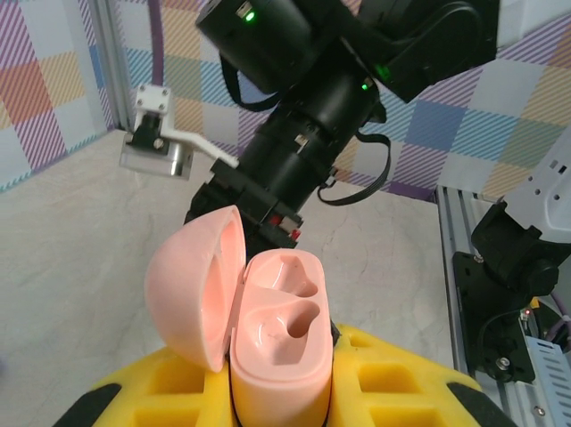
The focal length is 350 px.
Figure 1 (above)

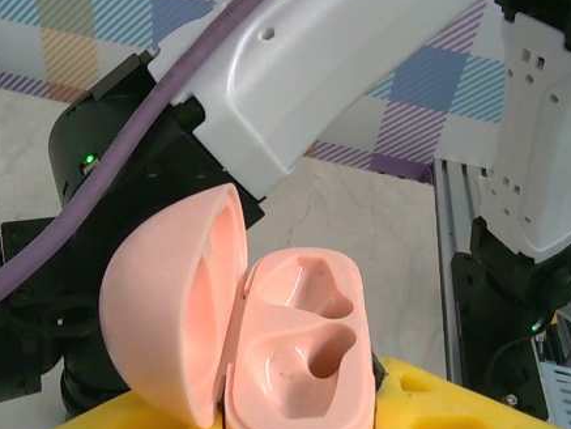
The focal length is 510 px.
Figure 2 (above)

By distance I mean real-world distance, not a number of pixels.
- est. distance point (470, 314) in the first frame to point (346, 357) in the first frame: 0.447 m
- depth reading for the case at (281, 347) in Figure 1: 0.070 m
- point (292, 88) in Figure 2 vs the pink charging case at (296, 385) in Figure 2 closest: The pink charging case at (296, 385) in Figure 2
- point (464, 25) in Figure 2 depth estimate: 0.645 m
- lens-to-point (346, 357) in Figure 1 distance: 0.072 m
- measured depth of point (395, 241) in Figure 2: 0.604 m
